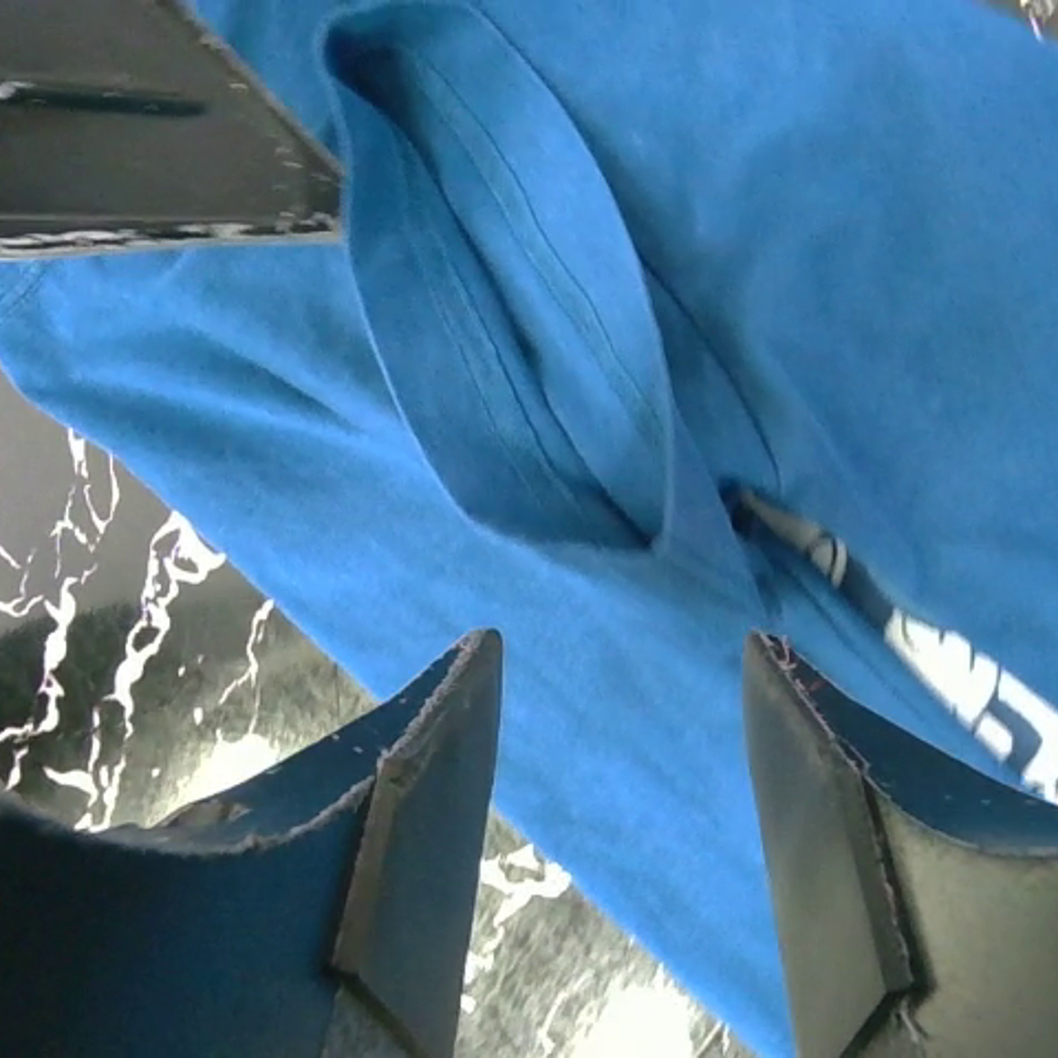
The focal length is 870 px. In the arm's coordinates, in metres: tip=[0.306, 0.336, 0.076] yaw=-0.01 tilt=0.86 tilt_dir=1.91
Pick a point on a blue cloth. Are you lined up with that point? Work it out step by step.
Blue cloth: at (867, 265)
Where the gripper would land if it went straight down: (704, 605)
Error right in the image: about 0.036 m
Error up in the image: about 0.070 m
Image right, in the arm's axes = (cos(yaw), sin(yaw)) = (cos(-0.01), sin(-0.01)) = (1.000, -0.010)
Image up, in the arm's axes = (-sin(yaw), cos(yaw)) = (0.010, 1.000)
Move = error right * image right + error up * image up = 0.036 * (1.000, -0.010) + 0.070 * (0.010, 1.000) = (0.037, 0.070) m
Target = tip + move = (0.306, 0.336) + (0.037, 0.070) = (0.343, 0.406) m
Length of the move = sqrt(0.037^2 + 0.070^2) = 0.079 m
Lined up (within 0.02 m)? 0.079 >= 0.02, so no
